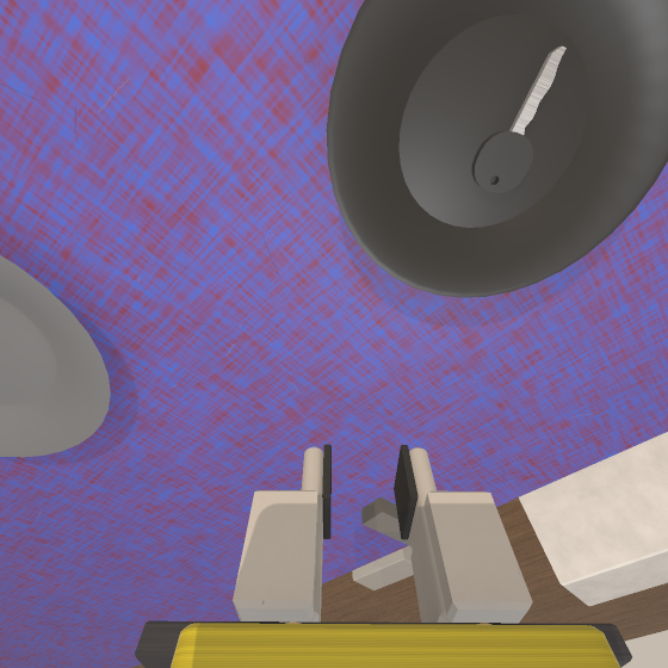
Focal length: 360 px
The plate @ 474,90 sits 15.6 centimetres from the gripper's fingertips.
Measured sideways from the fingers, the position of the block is 3.2 centimetres right.
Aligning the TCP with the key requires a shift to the right.
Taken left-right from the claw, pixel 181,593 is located 18.2 centimetres left.
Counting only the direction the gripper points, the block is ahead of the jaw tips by 9.5 centimetres.
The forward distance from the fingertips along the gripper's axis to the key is 10.4 centimetres.
